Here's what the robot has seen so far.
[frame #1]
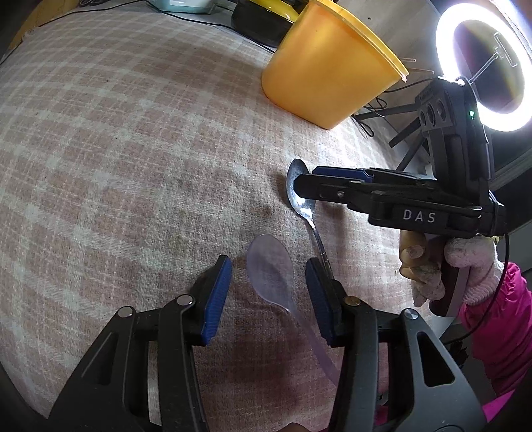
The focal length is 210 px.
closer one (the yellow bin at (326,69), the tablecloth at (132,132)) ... the tablecloth
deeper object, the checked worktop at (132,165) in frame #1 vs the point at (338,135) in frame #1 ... the point at (338,135) in frame #1
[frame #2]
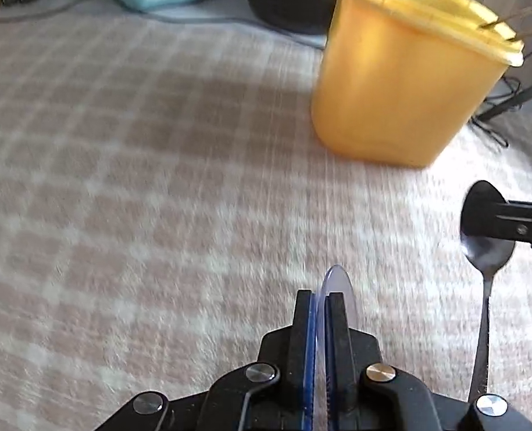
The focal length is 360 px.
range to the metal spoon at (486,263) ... 16.8 cm
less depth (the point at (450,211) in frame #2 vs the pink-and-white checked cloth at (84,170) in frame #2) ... the pink-and-white checked cloth at (84,170) in frame #2
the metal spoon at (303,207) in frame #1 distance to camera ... 17.6 cm
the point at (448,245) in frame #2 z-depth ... 25.4 cm
